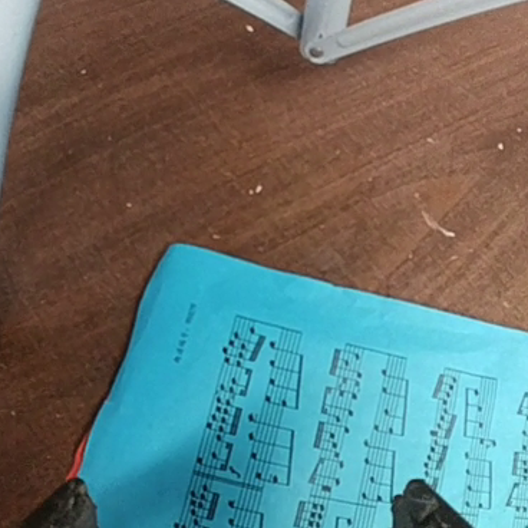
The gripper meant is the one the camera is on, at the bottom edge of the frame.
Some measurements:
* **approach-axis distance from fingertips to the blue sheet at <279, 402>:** 6.3 centimetres.
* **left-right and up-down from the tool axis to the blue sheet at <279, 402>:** 1.2 centimetres right, then 2.5 centimetres down.
